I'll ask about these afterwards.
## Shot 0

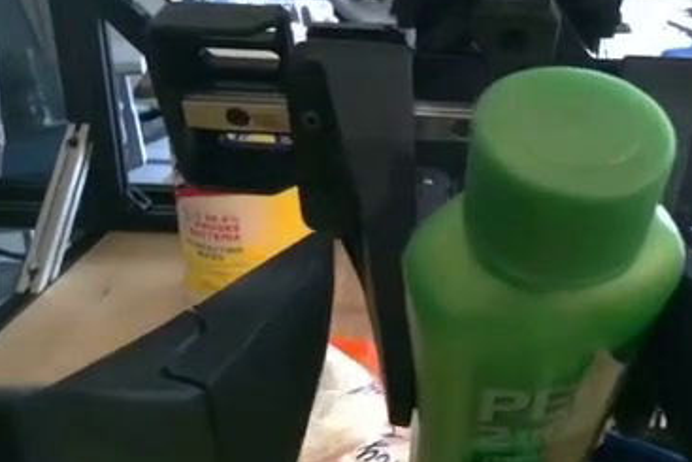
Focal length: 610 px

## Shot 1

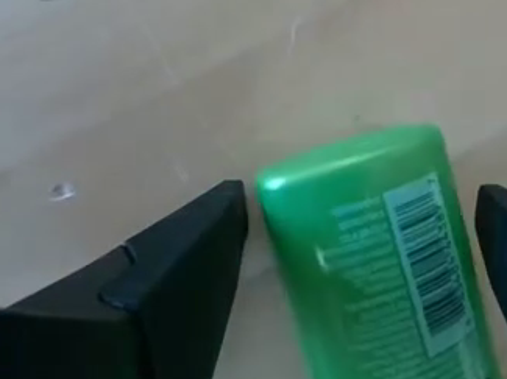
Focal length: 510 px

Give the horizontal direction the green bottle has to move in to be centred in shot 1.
Left
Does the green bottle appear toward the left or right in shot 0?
Right
